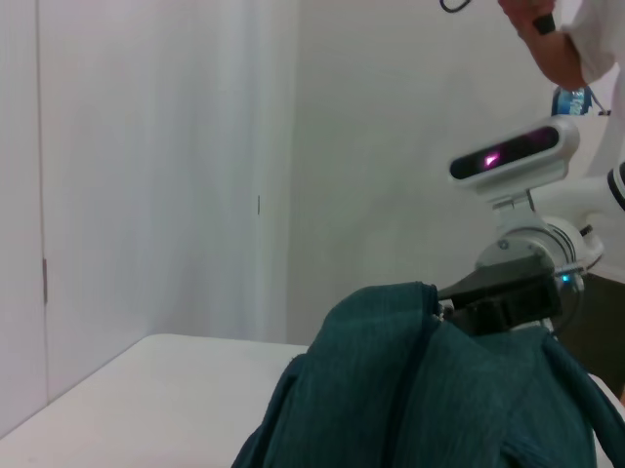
Given the surface at column 360, row 270 and the surface at column 84, row 245, the farther one from the lens is the surface at column 360, row 270.
The camera sees the surface at column 476, row 218 at a depth of 1.7 metres.
From where the picture was taken, the surface at column 324, row 138 is about 1.7 metres away.
By my estimate, the surface at column 409, row 118 is 1.7 metres from the camera.
A string stretched from the surface at column 434, row 279 to the surface at column 324, row 138 would measure 0.5 metres.
Measured point to point, the surface at column 84, row 245 and the surface at column 436, row 199 are 1.2 metres apart.
